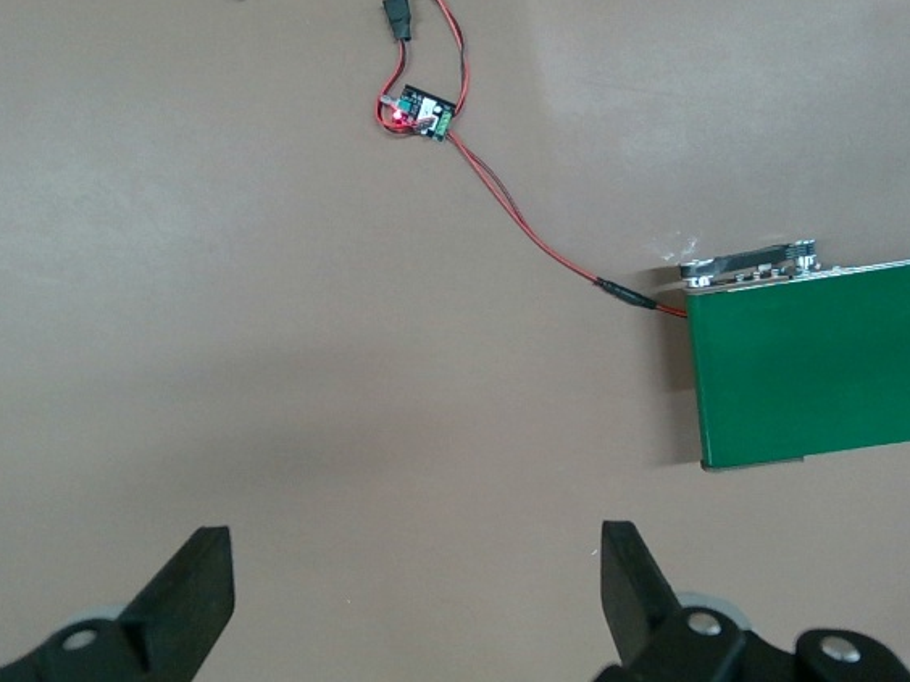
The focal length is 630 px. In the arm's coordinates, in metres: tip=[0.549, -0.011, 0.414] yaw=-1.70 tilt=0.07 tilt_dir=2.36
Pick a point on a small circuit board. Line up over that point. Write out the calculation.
Small circuit board: at (425, 110)
Where the gripper would land: (468, 303)
Error right in the picture: about -0.035 m
Error up in the picture: about 0.173 m
Picture right, in the arm's axes = (cos(yaw), sin(yaw)) = (cos(-1.70), sin(-1.70)) = (-0.129, -0.992)
Picture up, in the arm's axes = (-sin(yaw), cos(yaw)) = (0.992, -0.129)
Move = error right * picture right + error up * picture up = -0.035 * (-0.129, -0.992) + 0.173 * (0.992, -0.129) = (0.176, 0.012) m
New position = tip + move = (0.549, -0.011) + (0.176, 0.012) = (0.725, 0.001) m
Length of the move = sqrt(0.176^2 + 0.012^2) = 0.176 m
Lined up before moving (within 0.02 m)? 0.176 >= 0.02, so no
